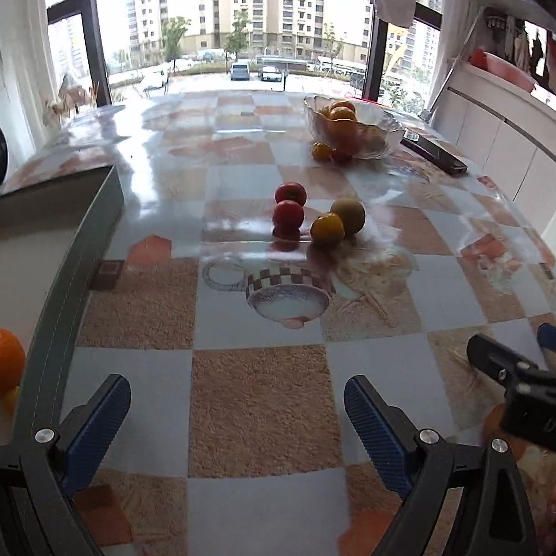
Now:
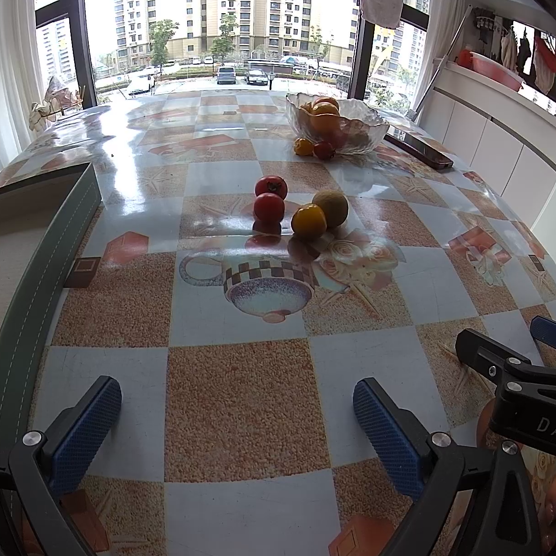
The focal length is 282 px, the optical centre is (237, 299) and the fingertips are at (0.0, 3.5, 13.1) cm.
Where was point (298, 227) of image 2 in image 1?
[317, 235]
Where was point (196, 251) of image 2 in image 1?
[219, 256]
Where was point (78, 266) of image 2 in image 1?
[102, 268]
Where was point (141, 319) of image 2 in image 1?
[166, 322]
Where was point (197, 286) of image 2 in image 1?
[220, 291]
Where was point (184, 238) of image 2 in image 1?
[206, 243]
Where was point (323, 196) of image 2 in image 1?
[341, 204]
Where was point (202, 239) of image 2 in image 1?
[224, 244]
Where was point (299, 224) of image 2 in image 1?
[318, 232]
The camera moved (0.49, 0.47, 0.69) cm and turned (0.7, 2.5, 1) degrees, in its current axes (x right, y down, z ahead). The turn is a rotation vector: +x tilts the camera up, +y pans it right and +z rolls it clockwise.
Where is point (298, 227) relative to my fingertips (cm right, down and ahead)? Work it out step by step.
In image 1: (317, 235)
Lens distortion: small
Corrected for the turn = (317, 235) rotated by (-0.7, -2.5, -1) degrees = (303, 238)
Disparity in y = 238 - 227 = 11 px
Pixels from centre = 238 - 299 = -61 px
Depth = (focal length * move down - pixels from centre * move ahead) / disparity = (282 * 0.47 - (-61) * 0.69) / 11 = (132.54 - (-42.09)) / 11 = 174.63 / 11 = 15.9 cm
Right of the camera ≈ 3.6 cm
Down from the camera ≈ -4.2 cm
From the fingertips = (right, down, depth) - fingertips = (3.6, -4.2, 15.9) - (0.0, 3.5, 13.1) = (3.6, -7.7, 2.8) cm
If I closed now, would that point be between the fingertips? no
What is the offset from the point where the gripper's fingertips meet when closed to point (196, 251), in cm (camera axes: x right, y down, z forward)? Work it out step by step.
In image 1: (219, 256)
Lens distortion: small
Corrected for the turn = (219, 256) rotated by (-0.7, -2.5, -1) degrees = (206, 260)
Disparity in x = 206 - 196 = 10 px
Pixels from centre = 206 - 237 = -31 px
Depth = (focal length * move right - pixels from centre * move ahead) / disparity = (282 * 0.49 - (-31) * 0.69) / 10 = (138.18 - (-21.39)) / 10 = 159.57 / 10 = 16.0 cm
Right of the camera = (x - centre x) * depth / focal length = (196 - 237) * 16.0 / 282 = -2.3 cm
Down from the camera = (y - centre y) * depth / focal length = (251 - 299) * 16.0 / 282 = -2.7 cm
From the fingertips = (right, down, depth) - fingertips = (-2.3, -2.7, 16.0) - (0.0, 3.5, 13.1) = (-2.3, -6.2, 2.9) cm
If I closed now, would that point be between the fingertips? no
